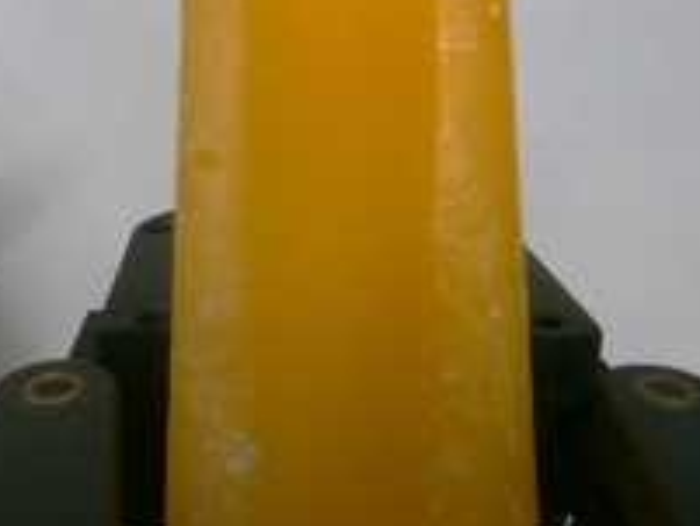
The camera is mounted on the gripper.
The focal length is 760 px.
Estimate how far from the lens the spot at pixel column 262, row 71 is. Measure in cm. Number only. 7.6
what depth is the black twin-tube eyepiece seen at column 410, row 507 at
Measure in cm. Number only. Black twin-tube eyepiece not visible
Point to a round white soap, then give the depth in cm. Not in this picture
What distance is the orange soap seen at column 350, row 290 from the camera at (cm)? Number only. 7.3
